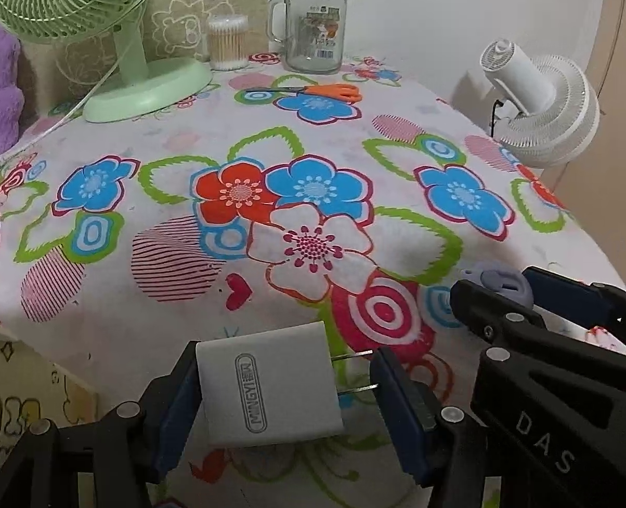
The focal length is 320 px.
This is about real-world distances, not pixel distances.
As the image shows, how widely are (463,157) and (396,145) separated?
0.064 meters

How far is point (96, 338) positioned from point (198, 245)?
7.6 cm

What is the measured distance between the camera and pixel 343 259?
0.171 meters

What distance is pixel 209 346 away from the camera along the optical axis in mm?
99

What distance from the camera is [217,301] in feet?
0.488

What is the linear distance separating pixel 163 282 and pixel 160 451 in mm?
108

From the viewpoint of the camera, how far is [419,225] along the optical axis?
0.193m

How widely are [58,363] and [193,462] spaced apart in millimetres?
87

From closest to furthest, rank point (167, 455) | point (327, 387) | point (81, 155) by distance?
point (167, 455) < point (327, 387) < point (81, 155)

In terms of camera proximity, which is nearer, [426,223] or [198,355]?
[198,355]

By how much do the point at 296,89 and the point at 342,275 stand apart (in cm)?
25.4

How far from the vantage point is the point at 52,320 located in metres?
0.130

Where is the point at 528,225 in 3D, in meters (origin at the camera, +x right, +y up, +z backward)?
(0.168, 0.024, -0.207)

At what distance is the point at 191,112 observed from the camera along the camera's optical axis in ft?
0.920

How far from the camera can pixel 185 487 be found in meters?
0.093

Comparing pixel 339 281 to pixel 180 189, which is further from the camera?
pixel 180 189

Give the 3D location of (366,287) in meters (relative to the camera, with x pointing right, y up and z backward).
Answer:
(0.027, -0.017, -0.160)

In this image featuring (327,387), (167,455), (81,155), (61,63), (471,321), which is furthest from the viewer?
(61,63)

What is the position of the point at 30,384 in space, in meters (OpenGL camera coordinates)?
(-0.089, -0.041, -0.065)

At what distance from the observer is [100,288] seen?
0.147m

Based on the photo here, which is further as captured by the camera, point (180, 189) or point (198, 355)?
point (180, 189)

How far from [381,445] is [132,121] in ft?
1.142

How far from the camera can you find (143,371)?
122 millimetres
